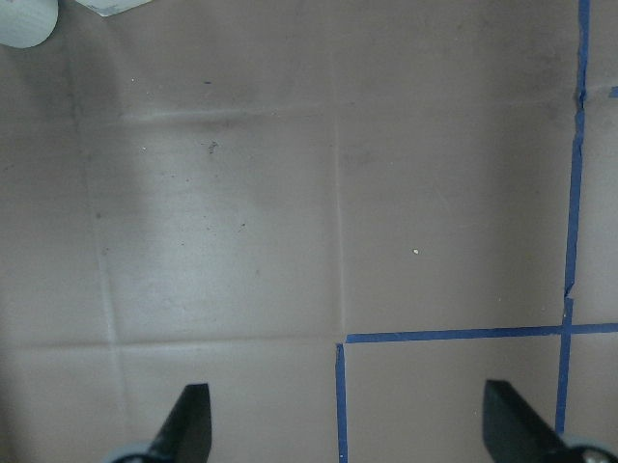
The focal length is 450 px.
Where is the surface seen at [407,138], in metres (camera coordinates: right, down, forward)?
(0.092, -0.089, 0.440)

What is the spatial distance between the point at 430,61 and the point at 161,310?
375 millimetres

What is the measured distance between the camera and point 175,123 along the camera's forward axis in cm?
44.3

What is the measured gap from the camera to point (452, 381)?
489 mm

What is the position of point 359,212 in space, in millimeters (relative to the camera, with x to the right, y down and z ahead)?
(46, -16, 456)

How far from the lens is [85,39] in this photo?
1.409ft

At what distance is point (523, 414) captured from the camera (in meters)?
0.121

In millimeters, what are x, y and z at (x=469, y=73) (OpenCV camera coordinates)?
(148, -148, 427)

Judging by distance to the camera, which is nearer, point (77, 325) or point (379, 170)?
point (379, 170)

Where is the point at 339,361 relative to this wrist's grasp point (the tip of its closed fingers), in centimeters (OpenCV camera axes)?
(1.6, 8.5, 32.8)

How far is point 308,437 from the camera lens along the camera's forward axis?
50.7cm

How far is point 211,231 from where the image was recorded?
463 millimetres

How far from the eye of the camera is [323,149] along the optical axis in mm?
445

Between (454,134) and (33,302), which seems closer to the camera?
(454,134)

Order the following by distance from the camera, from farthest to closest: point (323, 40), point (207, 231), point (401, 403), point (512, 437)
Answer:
point (401, 403)
point (207, 231)
point (323, 40)
point (512, 437)

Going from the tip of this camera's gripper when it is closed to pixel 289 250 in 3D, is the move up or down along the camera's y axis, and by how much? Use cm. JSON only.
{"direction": "up", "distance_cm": 3.7}

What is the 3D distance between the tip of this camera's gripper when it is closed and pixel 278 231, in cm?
31.1

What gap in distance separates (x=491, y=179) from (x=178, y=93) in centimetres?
32.2

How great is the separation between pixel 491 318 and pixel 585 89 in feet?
0.807

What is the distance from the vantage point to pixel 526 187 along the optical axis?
0.447 m

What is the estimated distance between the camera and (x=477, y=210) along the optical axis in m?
0.453

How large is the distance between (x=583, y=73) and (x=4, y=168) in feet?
1.914

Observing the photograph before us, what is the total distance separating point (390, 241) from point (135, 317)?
0.286 metres

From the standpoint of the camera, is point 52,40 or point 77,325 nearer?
point 52,40

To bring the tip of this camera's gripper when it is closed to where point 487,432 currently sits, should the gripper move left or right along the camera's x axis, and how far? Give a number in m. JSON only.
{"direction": "right", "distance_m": 0.044}

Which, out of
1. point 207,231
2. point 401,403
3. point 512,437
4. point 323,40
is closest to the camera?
point 512,437

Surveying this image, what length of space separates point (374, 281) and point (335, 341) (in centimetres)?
8.0
